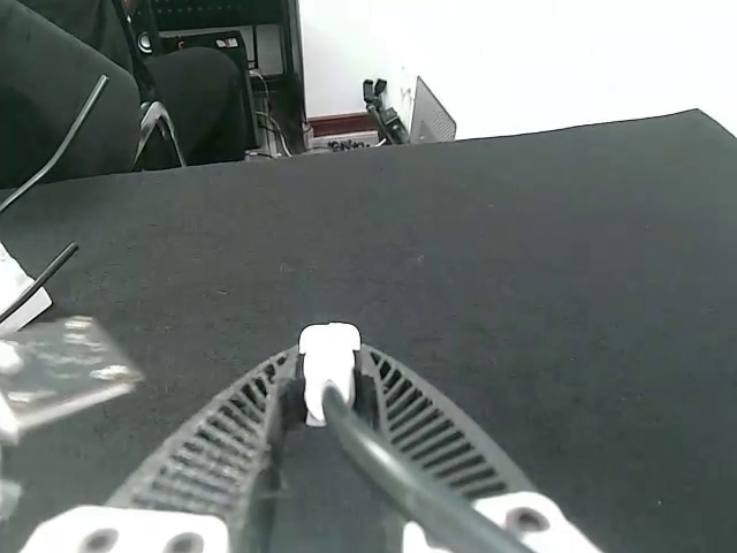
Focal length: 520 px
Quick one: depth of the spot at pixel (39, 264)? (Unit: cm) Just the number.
37.5
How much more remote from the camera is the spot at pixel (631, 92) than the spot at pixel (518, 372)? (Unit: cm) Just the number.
33.9
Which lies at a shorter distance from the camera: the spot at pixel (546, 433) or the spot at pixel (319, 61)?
spot at pixel (546, 433)
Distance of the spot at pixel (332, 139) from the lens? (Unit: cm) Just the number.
166.1
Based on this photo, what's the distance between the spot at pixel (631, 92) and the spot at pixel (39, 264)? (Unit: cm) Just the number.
65.7
